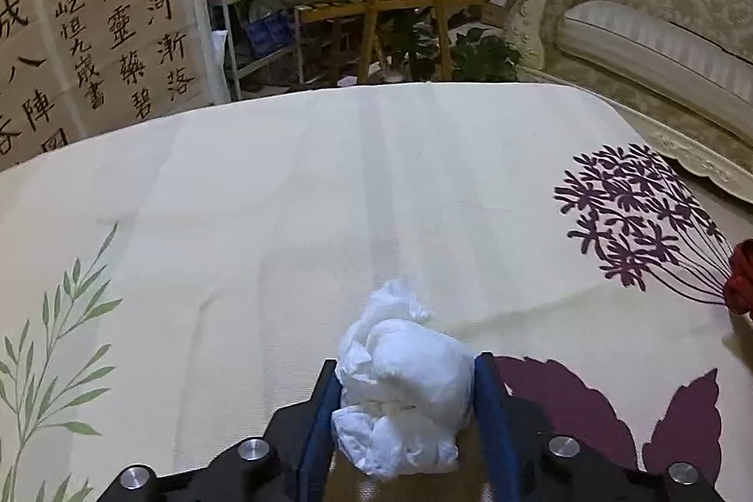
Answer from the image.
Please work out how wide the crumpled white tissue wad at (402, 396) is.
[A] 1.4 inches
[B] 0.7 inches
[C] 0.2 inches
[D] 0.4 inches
A
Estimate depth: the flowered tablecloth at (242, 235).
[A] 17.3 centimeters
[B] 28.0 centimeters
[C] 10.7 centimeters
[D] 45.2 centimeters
A
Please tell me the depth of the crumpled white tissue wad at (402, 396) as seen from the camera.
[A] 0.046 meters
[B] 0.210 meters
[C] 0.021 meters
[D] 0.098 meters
D
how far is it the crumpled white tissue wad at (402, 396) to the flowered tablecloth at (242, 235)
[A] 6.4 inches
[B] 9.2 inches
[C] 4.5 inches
C
